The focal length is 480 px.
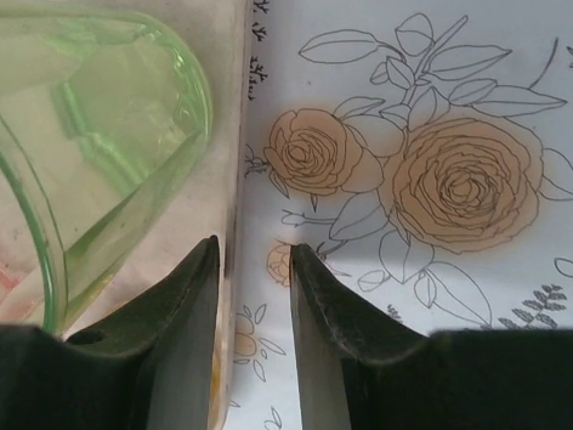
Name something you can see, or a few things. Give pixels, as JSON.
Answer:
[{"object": "green glass", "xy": [112, 120]}]

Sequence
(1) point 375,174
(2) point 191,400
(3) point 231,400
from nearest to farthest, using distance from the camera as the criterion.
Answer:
(2) point 191,400 < (1) point 375,174 < (3) point 231,400

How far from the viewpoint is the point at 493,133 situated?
120 millimetres

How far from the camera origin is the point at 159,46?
12.6 cm

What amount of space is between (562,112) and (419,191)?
0.126 ft

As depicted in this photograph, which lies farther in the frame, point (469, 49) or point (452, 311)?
point (452, 311)

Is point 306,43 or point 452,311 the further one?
point 452,311

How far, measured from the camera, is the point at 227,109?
0.135 m

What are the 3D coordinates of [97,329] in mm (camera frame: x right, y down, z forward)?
(-32, 19, 79)

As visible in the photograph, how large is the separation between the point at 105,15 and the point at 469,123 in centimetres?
10.0

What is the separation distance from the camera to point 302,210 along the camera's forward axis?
146mm

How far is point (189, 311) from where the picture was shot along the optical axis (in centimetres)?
9.1

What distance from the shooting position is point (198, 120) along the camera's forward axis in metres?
0.135

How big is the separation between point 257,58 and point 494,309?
98mm

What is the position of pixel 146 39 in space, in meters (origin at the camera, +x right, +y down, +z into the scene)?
(-0.038, -0.047, 0.125)

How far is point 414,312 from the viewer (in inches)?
5.93

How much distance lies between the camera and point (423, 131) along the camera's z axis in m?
0.125
